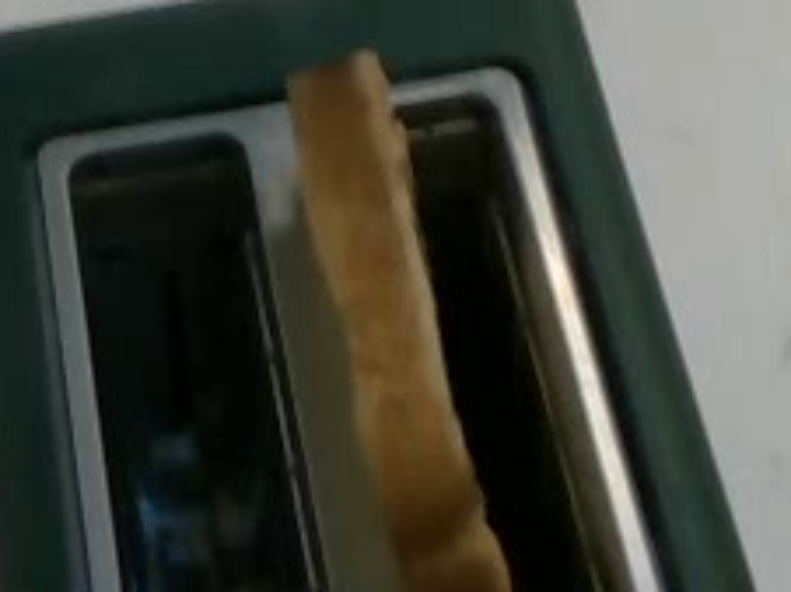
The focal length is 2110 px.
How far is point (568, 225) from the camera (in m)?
0.392
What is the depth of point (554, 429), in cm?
38.3
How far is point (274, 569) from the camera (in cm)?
43.9
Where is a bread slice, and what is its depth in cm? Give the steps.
Location: (351, 145)
Edges: (354, 417), (449, 394)
Apparent size = sqrt((449 - 354)^2 + (417 - 394)^2) = 98 px
Physical size ≈ 1.5 cm
Distance from the camera = focal length * physical size / apparent size = 2110 * 1.5 / 98 = 32.3 cm
